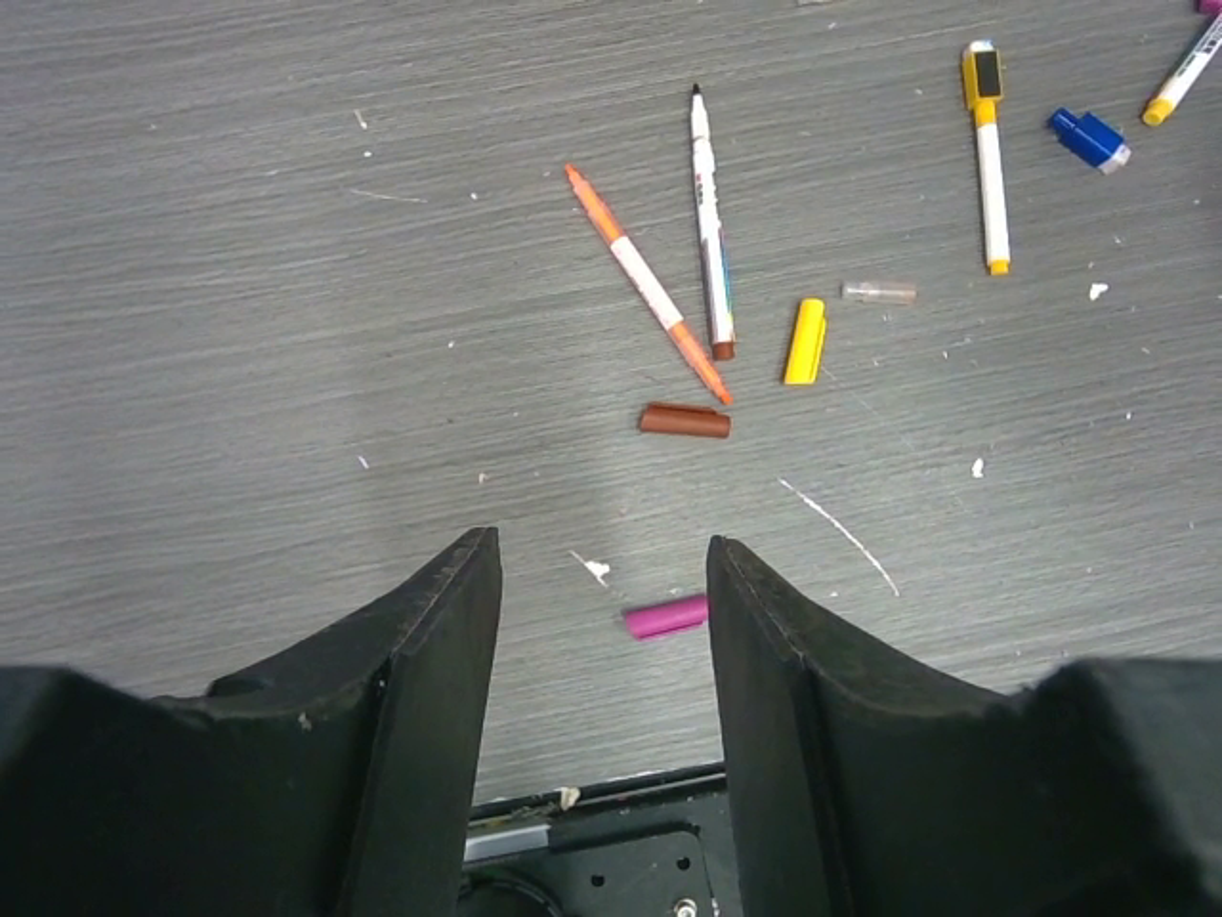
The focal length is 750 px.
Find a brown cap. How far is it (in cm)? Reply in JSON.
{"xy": [663, 419], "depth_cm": 34.7}
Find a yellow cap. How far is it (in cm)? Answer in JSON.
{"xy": [812, 325], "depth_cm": 35.1}
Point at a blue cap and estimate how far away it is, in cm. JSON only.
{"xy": [1096, 144], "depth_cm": 35.3}
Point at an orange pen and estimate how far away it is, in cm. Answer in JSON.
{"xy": [600, 214], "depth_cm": 35.5}
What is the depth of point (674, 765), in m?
0.352
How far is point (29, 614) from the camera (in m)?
0.349
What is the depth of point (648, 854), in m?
0.343
